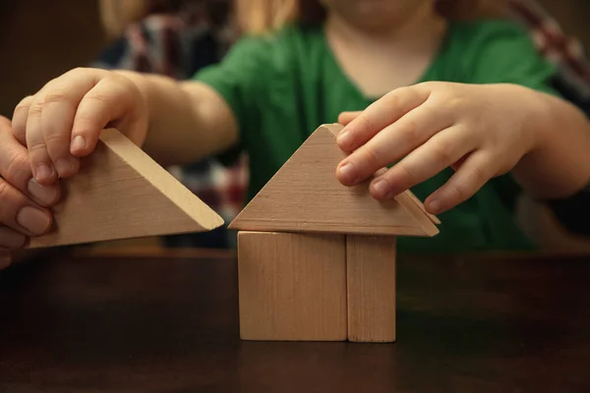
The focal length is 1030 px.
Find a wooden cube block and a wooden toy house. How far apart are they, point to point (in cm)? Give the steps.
Wooden cube block: pixel (292, 286), depth ≈ 56.1 cm
Wooden toy house: pixel (322, 252), depth ≈ 55.6 cm
Gap across the image ≈ 2.4 cm
Depth gap = 56.1 − 55.6 = 0.5 cm
Distance = √(gap across the image² + depth gap²) = √(2.4² + 0.5²) = 2.5 cm
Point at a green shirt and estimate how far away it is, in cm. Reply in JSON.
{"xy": [322, 91], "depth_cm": 83.3}
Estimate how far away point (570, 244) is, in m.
0.943
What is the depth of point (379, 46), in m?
0.758
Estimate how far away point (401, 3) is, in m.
0.740
